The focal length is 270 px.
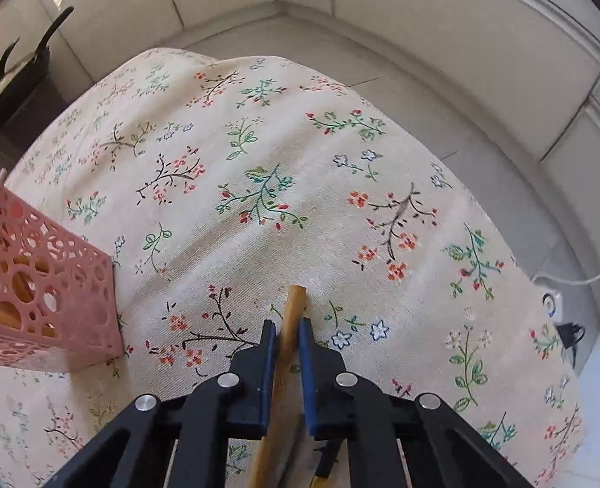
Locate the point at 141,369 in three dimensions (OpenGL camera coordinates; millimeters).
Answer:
(-90, -70, -120)

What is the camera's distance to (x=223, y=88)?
21.1cm

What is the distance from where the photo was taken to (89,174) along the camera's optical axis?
0.595ft

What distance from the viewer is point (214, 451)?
46 millimetres

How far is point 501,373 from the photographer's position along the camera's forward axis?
4.07 inches

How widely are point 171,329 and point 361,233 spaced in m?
0.12

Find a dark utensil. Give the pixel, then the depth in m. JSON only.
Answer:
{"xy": [318, 480], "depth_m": 0.091}

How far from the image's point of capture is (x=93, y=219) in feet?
0.54

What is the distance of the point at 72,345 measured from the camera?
0.09 metres

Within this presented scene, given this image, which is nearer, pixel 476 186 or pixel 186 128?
pixel 186 128

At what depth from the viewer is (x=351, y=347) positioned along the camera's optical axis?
0.393 feet

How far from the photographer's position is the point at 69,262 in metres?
0.11

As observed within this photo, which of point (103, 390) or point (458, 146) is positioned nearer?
point (103, 390)

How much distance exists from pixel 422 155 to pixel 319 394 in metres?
0.16

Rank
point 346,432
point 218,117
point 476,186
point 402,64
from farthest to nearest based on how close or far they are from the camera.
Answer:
point 402,64 > point 476,186 > point 218,117 > point 346,432

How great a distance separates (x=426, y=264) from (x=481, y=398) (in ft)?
0.27

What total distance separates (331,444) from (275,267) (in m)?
0.10

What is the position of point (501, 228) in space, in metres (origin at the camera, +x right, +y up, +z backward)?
(0.397, 0.038, -0.418)
